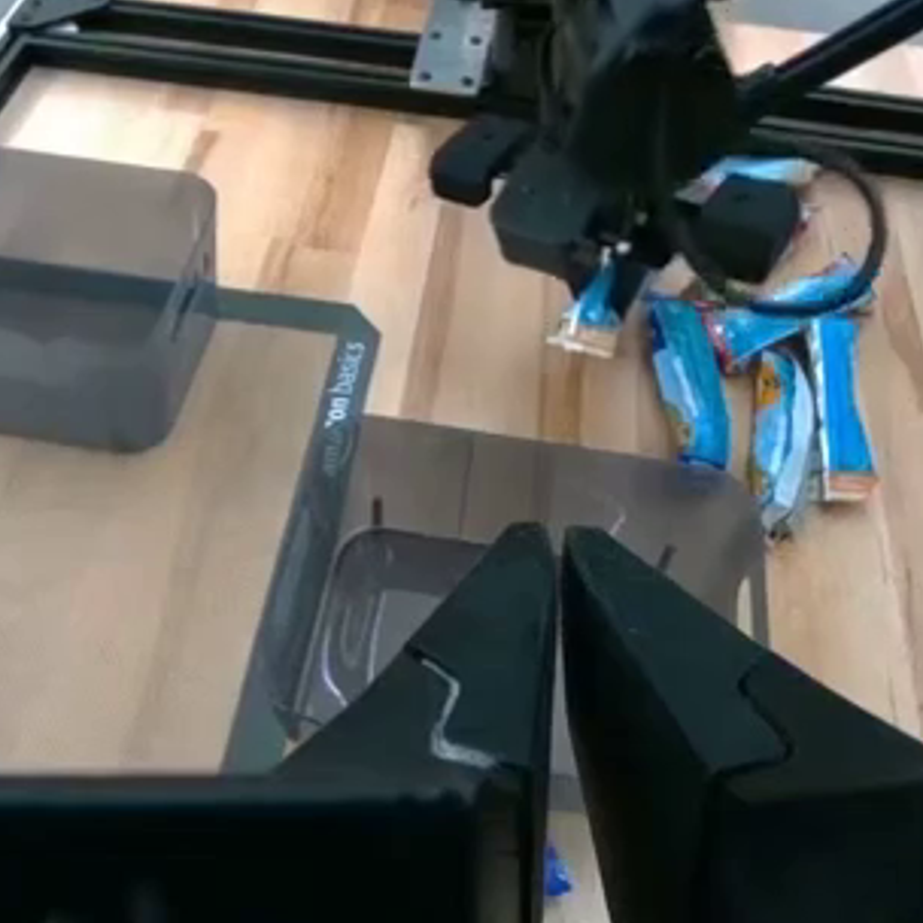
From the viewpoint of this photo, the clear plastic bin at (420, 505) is 49 cm away.
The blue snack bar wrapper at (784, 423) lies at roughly 53 cm from the camera.
